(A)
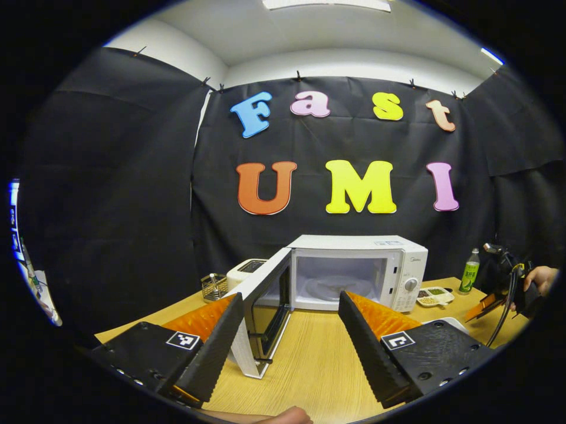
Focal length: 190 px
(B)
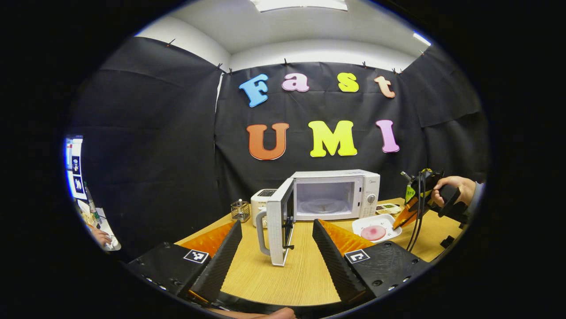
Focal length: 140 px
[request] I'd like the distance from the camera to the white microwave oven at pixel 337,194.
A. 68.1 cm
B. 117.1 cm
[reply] A
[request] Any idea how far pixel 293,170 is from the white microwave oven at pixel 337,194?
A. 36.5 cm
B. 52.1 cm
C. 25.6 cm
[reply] A
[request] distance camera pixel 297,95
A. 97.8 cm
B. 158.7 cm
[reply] A
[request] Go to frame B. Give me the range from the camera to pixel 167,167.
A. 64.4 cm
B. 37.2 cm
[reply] A
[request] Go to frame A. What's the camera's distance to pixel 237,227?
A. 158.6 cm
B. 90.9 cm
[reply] B
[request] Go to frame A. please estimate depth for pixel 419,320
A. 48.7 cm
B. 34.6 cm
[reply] B
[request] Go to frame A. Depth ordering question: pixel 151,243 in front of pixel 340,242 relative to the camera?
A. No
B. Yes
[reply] A
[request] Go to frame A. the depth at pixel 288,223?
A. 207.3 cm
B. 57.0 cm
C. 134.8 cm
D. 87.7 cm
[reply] D
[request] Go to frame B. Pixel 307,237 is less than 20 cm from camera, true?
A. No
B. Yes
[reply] A
